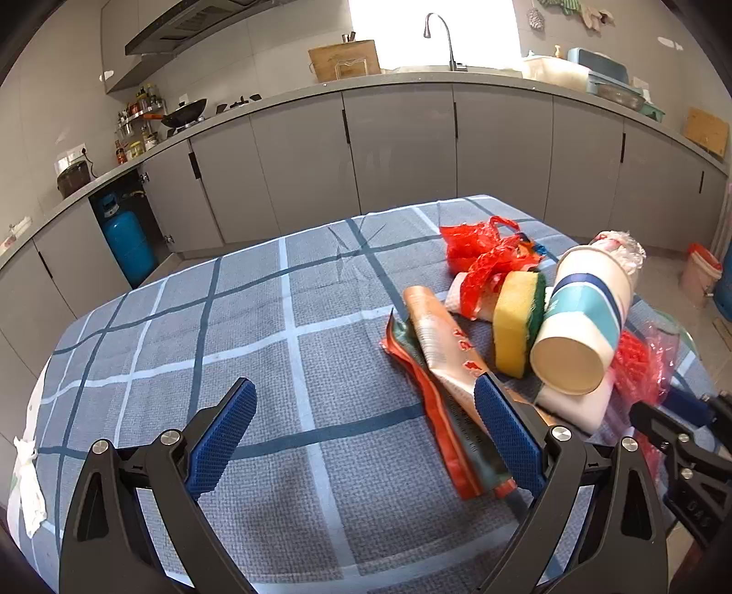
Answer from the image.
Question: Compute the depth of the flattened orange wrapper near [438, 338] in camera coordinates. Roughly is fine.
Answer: Roughly 191 millimetres.

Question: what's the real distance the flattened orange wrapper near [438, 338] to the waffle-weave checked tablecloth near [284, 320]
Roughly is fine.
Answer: Around 151 millimetres, point to point.

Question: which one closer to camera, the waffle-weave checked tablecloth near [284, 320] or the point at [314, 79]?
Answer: Pretty sure it's the waffle-weave checked tablecloth near [284, 320].

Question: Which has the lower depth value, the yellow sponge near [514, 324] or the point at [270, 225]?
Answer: The yellow sponge near [514, 324], I think.

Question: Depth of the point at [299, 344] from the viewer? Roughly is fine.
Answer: Close to 241 millimetres.

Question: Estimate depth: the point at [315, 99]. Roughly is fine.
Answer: Roughly 908 millimetres.

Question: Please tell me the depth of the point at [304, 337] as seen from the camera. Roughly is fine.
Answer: Around 247 millimetres.

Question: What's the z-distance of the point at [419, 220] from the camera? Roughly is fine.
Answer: It's about 393 millimetres away.

